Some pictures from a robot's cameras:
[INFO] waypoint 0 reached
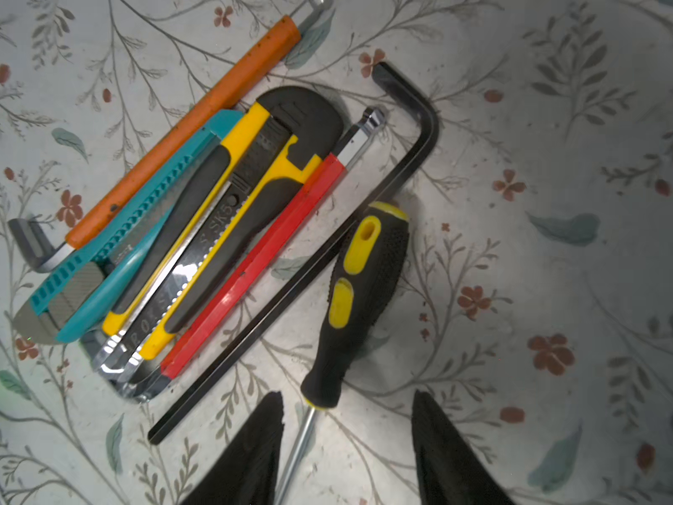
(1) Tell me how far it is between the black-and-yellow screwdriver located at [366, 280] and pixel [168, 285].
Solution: approximately 3.6 in
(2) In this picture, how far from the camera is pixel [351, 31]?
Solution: approximately 5.4 in
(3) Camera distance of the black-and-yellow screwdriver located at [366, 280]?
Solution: approximately 4.2 in
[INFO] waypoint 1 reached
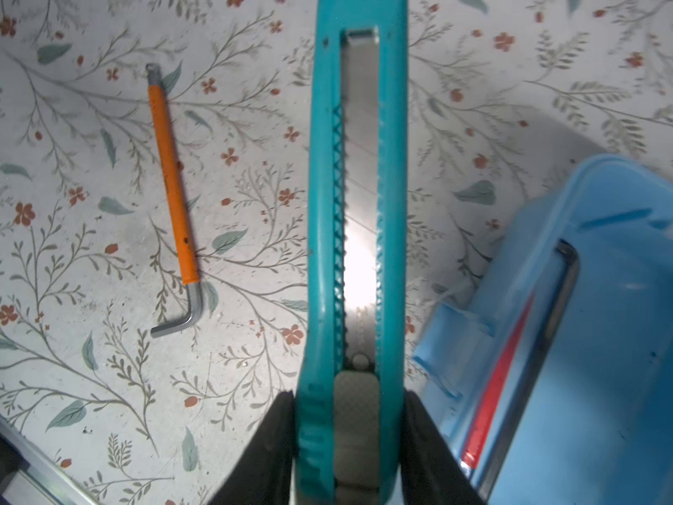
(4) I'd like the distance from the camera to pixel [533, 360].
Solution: approximately 8.1 in
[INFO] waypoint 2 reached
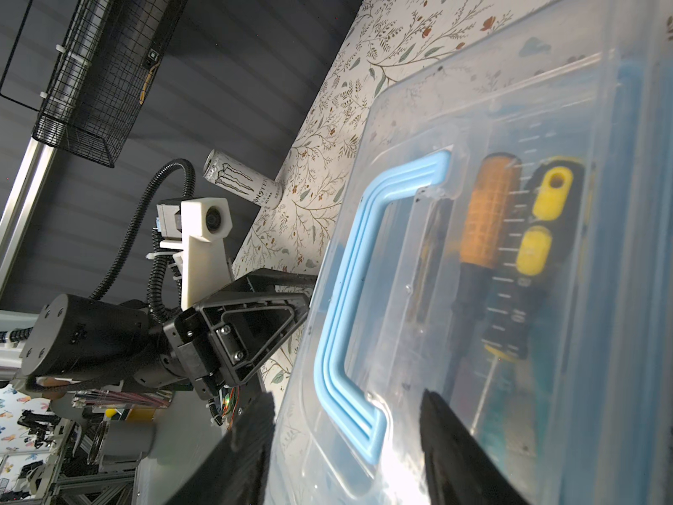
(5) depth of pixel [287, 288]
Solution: approximately 10.3 in
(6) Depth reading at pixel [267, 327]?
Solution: approximately 8.8 in
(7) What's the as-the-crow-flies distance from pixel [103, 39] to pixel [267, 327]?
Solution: approximately 22.5 in
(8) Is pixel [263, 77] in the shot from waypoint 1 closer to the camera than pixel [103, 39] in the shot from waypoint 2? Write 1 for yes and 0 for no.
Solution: 1
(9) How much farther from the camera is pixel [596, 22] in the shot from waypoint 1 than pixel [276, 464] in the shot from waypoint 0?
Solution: 5.3 in
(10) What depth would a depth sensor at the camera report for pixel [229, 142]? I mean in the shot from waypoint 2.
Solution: approximately 25.0 in
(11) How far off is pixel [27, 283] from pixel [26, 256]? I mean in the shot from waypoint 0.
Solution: approximately 0.8 in
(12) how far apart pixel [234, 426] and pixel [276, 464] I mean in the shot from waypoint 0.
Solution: approximately 2.5 in
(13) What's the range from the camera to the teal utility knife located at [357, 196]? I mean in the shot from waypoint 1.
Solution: approximately 3.1 in
